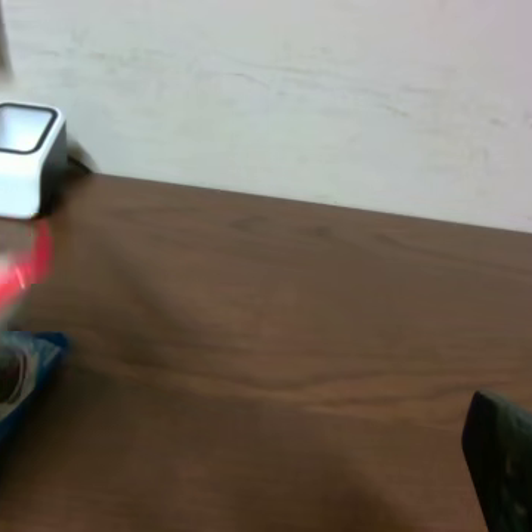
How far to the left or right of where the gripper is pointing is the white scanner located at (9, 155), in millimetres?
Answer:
For the white scanner located at (9, 155): 199 millimetres to the left.
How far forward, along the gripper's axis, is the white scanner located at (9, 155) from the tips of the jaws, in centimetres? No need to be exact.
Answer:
38 centimetres or so.
